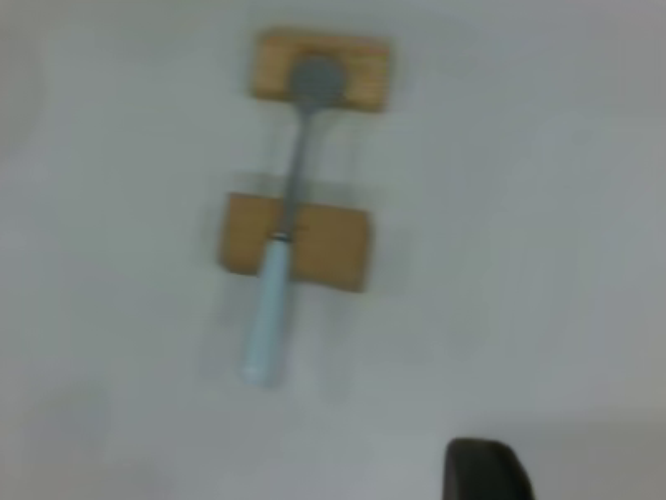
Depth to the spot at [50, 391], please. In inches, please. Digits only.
17.5
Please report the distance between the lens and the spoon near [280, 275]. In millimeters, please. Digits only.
409
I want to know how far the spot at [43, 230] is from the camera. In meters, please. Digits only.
0.464
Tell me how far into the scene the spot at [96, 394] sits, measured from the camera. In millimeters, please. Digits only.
443
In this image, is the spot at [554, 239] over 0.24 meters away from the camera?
yes
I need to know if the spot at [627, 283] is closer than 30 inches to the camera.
yes
